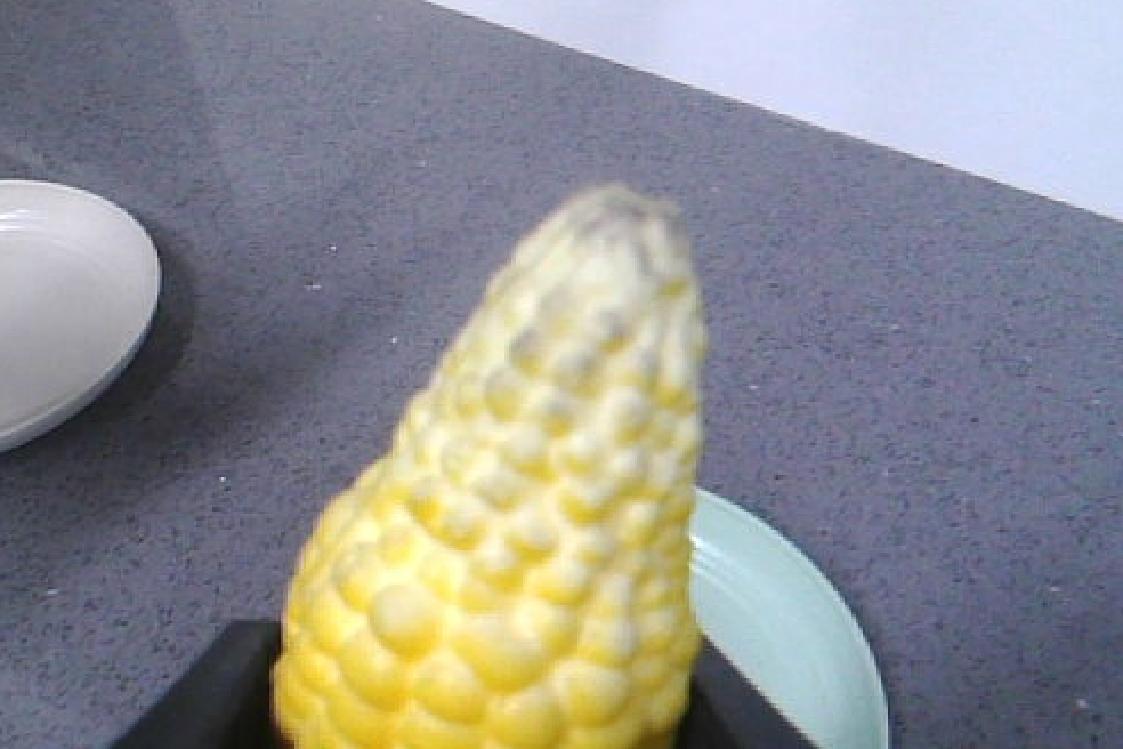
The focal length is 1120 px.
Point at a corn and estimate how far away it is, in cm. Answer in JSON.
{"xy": [485, 665], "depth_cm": 9.1}
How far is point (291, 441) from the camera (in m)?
0.51
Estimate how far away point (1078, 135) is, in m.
0.58
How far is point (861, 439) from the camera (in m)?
0.50
